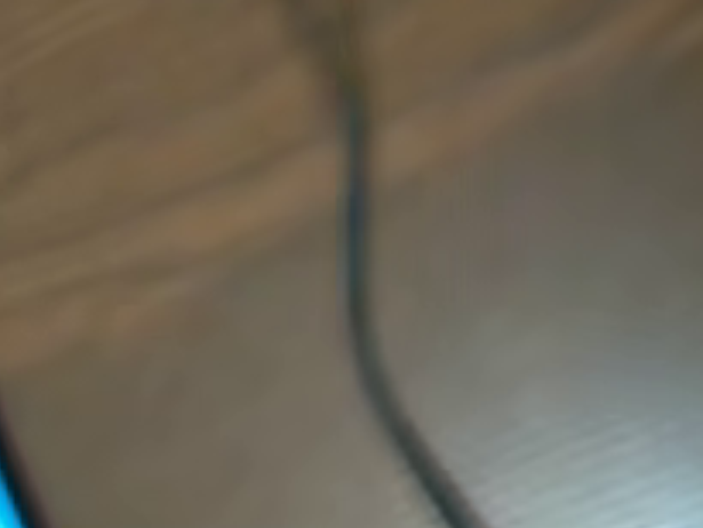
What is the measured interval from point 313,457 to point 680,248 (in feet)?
0.42

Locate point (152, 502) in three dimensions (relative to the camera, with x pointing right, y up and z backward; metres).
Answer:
(-0.060, -0.074, -0.362)

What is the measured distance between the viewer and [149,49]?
1.109ft

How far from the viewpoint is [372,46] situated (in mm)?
316

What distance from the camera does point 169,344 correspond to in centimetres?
35.1

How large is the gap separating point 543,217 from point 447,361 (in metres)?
0.05

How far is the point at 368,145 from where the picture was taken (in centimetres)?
32.1

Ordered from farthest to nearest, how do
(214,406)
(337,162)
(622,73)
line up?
(214,406) → (337,162) → (622,73)

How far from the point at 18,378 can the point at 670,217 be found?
0.684 feet

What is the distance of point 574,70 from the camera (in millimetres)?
298

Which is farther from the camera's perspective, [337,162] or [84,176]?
[84,176]

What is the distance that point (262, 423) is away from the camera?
0.34 m

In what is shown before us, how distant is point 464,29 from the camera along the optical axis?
0.31m

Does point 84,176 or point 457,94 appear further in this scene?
point 84,176

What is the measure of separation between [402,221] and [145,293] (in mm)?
84

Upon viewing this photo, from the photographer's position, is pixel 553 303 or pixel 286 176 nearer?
pixel 553 303

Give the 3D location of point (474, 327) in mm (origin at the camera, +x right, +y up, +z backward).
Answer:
(36, -18, -319)

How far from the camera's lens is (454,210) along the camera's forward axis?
31.6 cm

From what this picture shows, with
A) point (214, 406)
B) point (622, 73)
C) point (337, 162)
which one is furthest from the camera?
point (214, 406)

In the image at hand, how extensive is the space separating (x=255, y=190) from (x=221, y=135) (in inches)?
0.74

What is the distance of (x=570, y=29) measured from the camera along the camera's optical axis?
0.30m

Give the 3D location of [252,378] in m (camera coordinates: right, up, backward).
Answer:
(-0.028, -0.034, -0.344)

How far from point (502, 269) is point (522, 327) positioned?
0.02 meters
